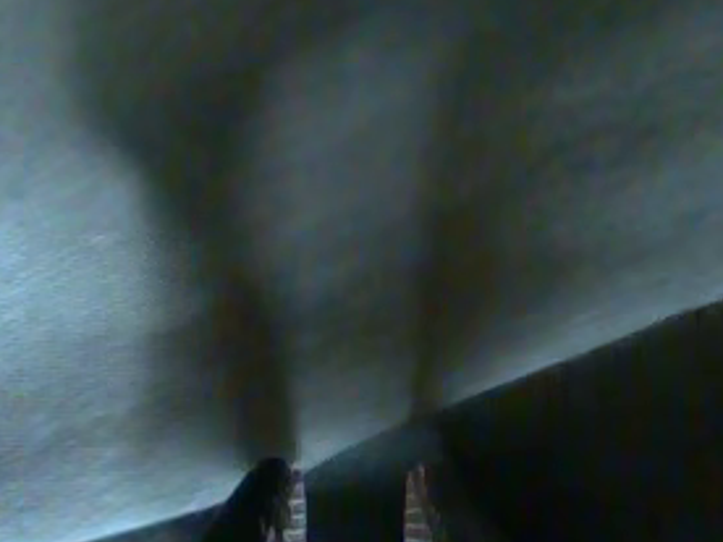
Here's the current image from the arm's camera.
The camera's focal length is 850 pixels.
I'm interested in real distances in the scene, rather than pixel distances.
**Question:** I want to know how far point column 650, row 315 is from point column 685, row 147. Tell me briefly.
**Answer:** Approximately 0.9 in.

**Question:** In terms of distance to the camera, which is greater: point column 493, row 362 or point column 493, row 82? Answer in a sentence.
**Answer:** Point column 493, row 362 lies farther out.

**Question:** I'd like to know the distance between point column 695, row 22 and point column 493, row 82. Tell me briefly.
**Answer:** About 0.7 in apart.

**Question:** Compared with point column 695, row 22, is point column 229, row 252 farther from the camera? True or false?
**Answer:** True

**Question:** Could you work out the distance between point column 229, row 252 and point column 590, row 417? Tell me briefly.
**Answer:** ~1.8 in

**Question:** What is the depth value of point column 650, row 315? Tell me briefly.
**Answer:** Approximately 3.7 in.

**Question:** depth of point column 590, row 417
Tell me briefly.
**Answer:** 3.9 in.

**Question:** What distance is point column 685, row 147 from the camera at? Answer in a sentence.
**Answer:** Point column 685, row 147 sits about 3.2 in away.

